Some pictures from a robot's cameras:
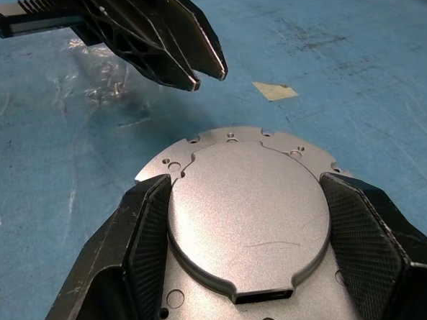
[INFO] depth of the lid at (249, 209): 0.091 m
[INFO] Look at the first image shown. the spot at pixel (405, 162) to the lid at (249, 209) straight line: 0.130 m
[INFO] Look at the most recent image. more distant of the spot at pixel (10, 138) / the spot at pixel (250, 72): the spot at pixel (250, 72)
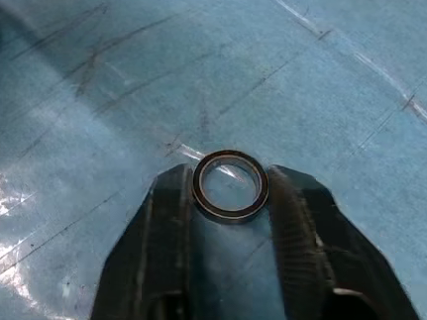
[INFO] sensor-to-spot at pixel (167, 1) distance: 0.142 m
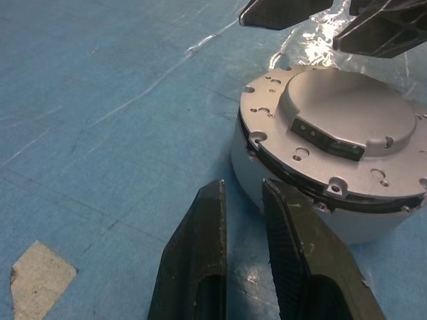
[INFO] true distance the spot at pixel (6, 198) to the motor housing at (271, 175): 0.122 m
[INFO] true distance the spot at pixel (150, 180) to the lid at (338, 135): 0.090 m
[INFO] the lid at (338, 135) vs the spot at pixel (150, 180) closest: the lid at (338, 135)
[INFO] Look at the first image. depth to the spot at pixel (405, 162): 0.168 m
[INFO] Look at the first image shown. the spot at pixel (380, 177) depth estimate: 0.159 m
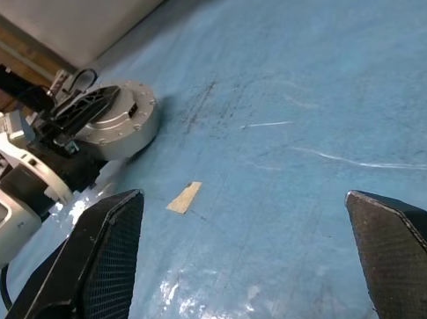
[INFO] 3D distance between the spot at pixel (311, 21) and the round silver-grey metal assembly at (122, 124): 0.182 m
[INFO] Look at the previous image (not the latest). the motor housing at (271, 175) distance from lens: 0.110 m
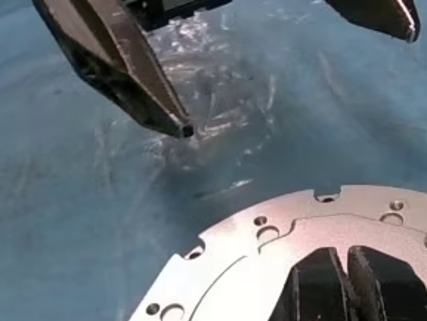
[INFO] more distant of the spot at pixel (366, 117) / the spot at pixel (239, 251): the spot at pixel (366, 117)
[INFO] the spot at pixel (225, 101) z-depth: 0.273 m
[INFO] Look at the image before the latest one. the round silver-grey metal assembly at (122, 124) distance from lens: 0.320 m
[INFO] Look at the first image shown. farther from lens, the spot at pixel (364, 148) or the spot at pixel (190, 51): the spot at pixel (364, 148)
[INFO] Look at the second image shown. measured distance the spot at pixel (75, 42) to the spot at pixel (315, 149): 0.086 m
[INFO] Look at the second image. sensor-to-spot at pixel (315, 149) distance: 0.115 m
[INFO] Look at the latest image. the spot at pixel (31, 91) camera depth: 0.340 m
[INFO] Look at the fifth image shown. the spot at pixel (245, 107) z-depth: 0.265 m
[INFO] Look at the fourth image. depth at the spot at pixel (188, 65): 0.396 m
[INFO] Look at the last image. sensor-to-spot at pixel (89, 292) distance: 0.193 m
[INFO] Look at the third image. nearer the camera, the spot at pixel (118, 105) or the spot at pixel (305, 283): the spot at pixel (305, 283)
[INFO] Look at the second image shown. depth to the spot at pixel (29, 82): 0.118 m
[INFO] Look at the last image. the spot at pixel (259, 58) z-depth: 0.299 m
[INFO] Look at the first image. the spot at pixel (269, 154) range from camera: 0.109 m
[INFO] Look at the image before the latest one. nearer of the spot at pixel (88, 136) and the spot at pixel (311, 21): the spot at pixel (311, 21)
